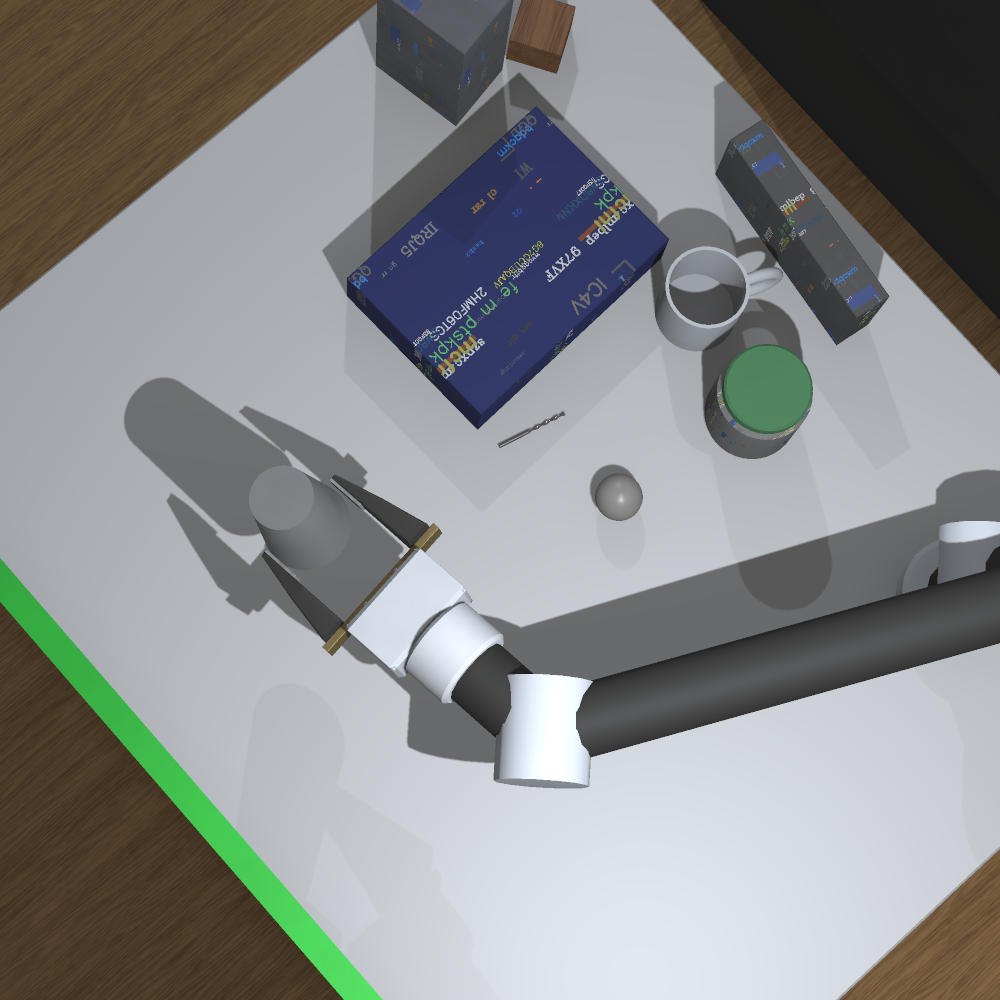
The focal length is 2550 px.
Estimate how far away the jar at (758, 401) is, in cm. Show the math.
True size: about 7.6 cm
Edges: (721, 373), (796, 429)
Size in the image = sqrt((796 - 721)^2 + (429 - 373)^2) = 94 px
Distance = focal length * true size / size in the image = 2550 * 7.6 / 94 = 206.2 cm
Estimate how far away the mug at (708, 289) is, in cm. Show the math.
True size: about 9.1 cm
Edges: (665, 336), (737, 260)
Size in the image = sqrt((737 - 665)^2 + (336 - 260)^2) = 105 px
Distance = focal length * true size / size in the image = 2550 * 9.1 / 105 = 221.0 cm
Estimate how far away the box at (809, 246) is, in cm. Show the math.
True size: about 19.2 cm
Edges: (732, 138), (866, 325)
Size in the image = sqrt((866 - 732)^2 + (325 - 138)^2) = 230 px
Distance = focal length * true size / size in the image = 2550 * 19.2 / 230 = 212.9 cm
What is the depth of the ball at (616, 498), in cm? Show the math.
True size: about 3.9 cm
Edges: (602, 513), (635, 480)
Size in the image = sqrt((635 - 602)^2 + (513 - 480)^2) = 47 px
Distance = focal length * true size / size in the image = 2550 * 3.9 / 47 = 211.6 cm
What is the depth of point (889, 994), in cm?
291.4
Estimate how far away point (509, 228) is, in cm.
212.4
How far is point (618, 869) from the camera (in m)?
2.087
